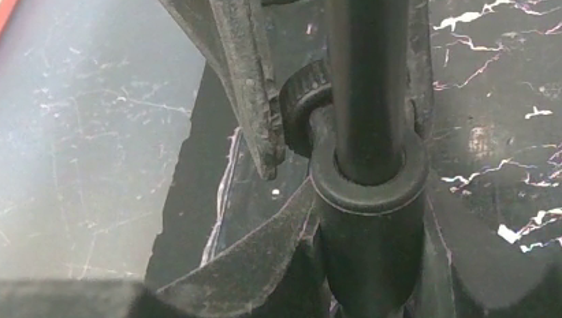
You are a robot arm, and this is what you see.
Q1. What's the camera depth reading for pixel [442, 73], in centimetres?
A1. 40.0

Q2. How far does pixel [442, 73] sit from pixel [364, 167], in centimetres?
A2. 32.1

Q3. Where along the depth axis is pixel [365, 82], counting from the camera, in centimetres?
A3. 8.7

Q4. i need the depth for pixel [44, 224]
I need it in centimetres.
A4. 54.0

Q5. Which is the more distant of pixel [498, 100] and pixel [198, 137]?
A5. pixel [198, 137]

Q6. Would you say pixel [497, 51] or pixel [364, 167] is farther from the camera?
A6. pixel [497, 51]

